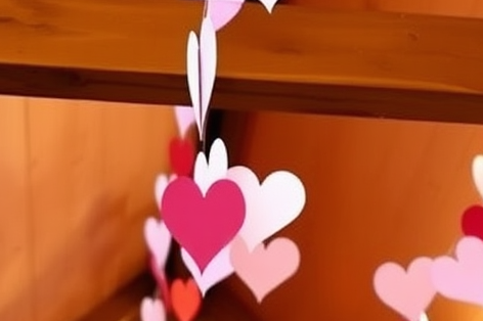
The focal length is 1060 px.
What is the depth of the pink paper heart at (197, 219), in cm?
122.1
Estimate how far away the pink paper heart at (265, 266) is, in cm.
169.3
